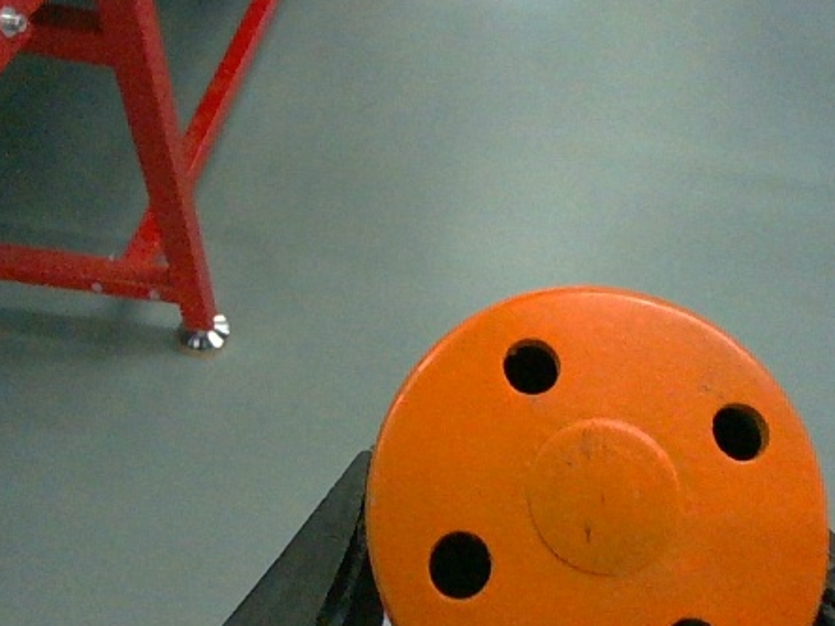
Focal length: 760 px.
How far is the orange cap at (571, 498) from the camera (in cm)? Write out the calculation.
Physical size ~ 4.5 cm
Edges: (367, 498), (822, 498)
Size in the image = 822 - 367 = 455 px
Depth = focal length * physical size / size in the image = 760 * 4.5 / 455 = 7.5 cm
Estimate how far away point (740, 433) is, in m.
0.078
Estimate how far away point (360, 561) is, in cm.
7.6
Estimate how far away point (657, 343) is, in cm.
7.6
